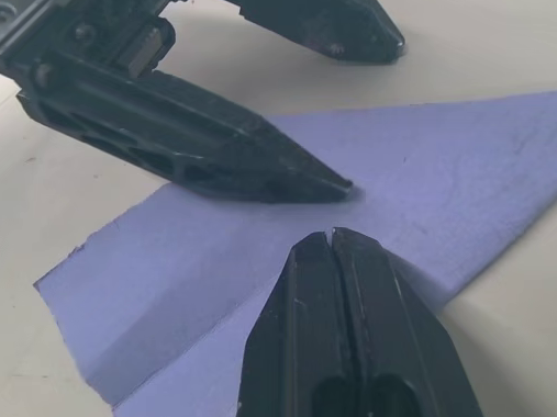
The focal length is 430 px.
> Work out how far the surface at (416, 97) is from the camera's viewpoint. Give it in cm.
around 11.9cm
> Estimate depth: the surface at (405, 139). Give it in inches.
around 4.3in
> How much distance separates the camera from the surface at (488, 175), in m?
around 0.092m
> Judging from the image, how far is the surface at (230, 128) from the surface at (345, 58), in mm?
around 58mm
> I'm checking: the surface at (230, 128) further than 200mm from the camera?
no
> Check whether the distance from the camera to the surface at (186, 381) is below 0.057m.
no
